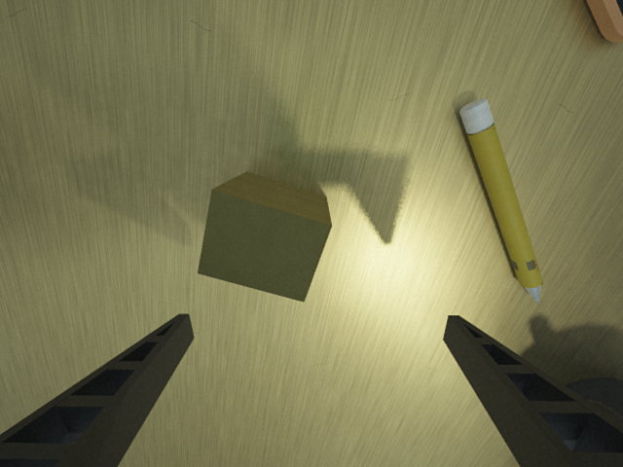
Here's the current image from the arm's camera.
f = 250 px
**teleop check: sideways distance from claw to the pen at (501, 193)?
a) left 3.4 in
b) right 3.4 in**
b

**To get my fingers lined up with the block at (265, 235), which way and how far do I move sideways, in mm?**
Left 19 mm.

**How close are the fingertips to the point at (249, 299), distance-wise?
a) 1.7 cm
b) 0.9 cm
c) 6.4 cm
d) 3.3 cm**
c

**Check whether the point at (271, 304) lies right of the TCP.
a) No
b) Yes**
a

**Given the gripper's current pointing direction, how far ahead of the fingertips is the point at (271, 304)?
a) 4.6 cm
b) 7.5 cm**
a

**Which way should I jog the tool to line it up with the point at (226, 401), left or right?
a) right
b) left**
b

